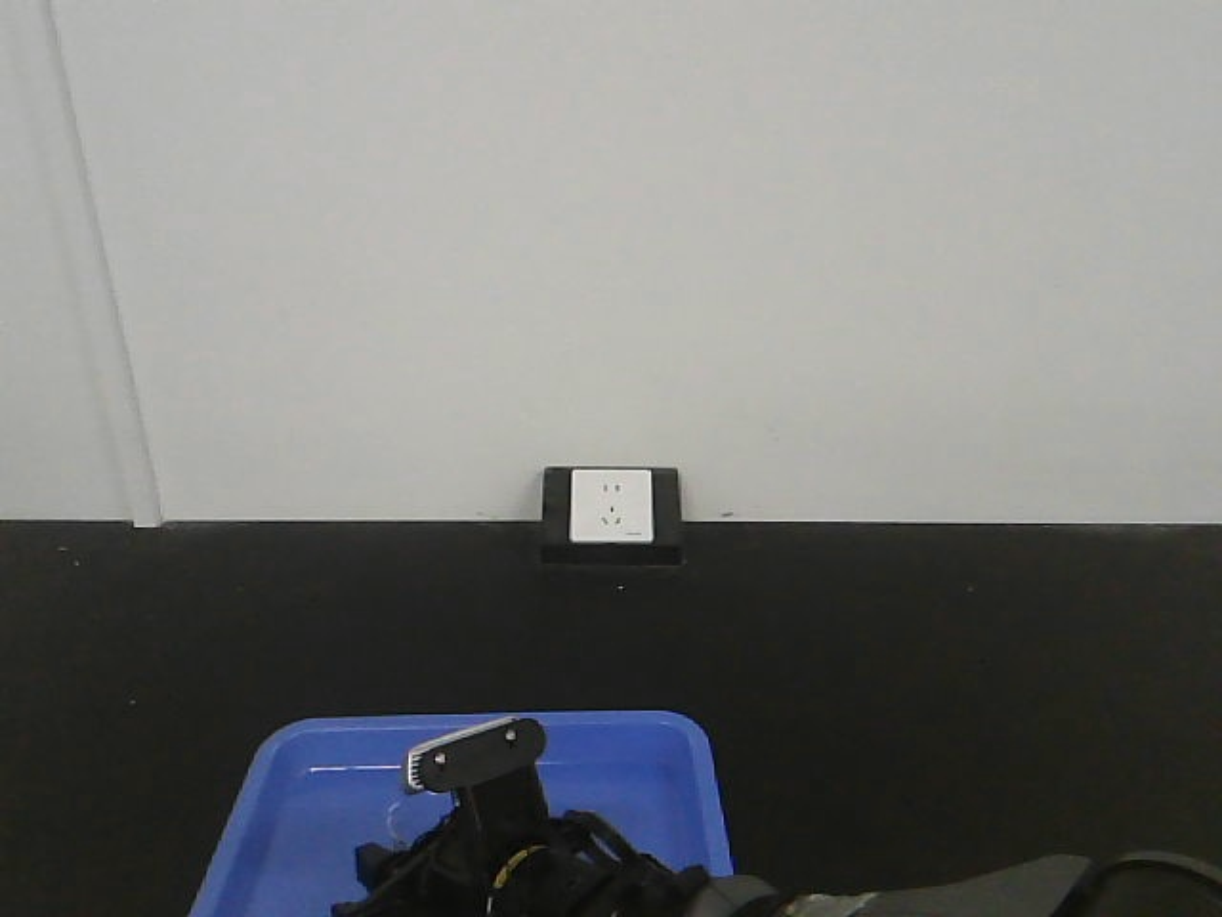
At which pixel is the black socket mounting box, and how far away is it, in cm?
(590, 516), 97.2 cm
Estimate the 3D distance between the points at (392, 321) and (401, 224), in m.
0.098
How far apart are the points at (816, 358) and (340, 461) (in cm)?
51.9
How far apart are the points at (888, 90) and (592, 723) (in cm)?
62.5
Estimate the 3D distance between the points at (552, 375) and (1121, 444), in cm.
62.0
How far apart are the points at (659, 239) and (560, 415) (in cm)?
21.3
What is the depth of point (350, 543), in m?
1.012
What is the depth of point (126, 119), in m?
0.876
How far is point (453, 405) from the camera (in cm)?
99.7
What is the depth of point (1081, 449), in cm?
101.8
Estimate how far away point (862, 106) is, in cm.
87.5
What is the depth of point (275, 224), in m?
0.921
